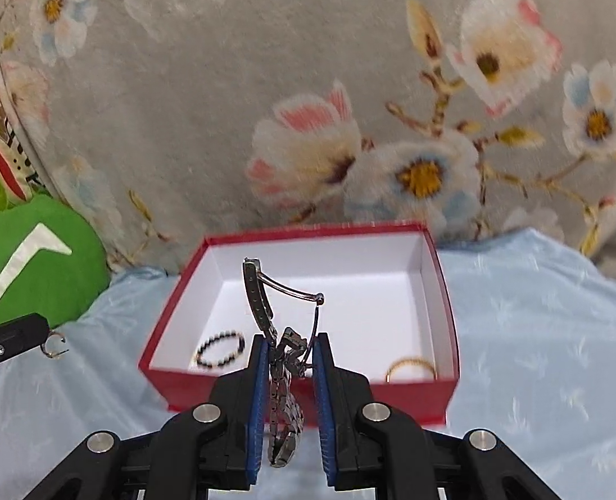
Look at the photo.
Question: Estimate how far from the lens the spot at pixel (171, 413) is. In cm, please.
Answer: Its depth is about 37.2 cm.

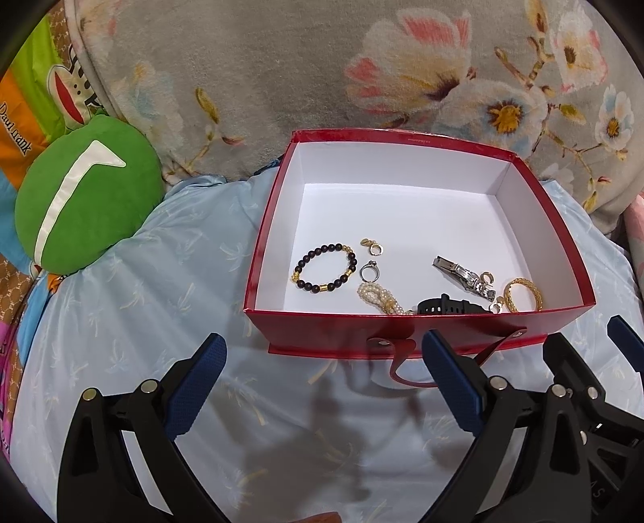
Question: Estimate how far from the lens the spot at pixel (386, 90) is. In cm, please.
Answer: Its depth is about 27.9 cm.

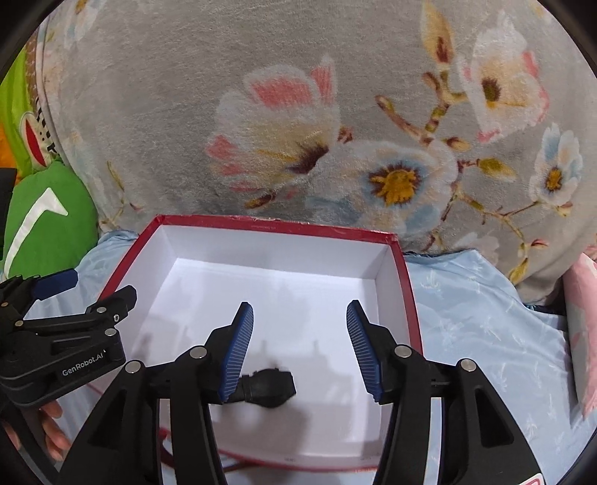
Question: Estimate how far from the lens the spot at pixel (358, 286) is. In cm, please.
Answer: Its depth is about 31.6 cm.

